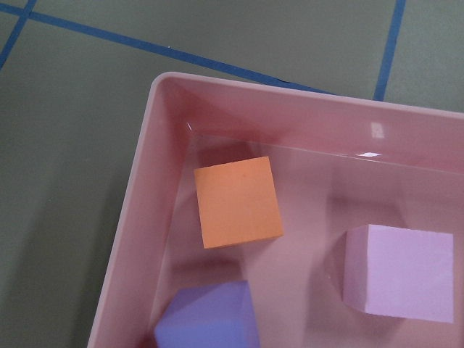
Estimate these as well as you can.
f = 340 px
If the orange cube at (235,191) started tipping sideways toward the light pink cube at (399,268), which side of the orange cube at (235,191), right or left as the camera sees it, would need a brace? Answer: right
Would a gripper moving from the light pink cube at (399,268) to the orange cube at (235,191) need to go leftward in the frame? Answer: yes
Suppose the gripper picks items starting from the bottom of the frame and working up. Which of the orange cube at (235,191) or the light pink cube at (399,268) does it pick second? Answer: the orange cube
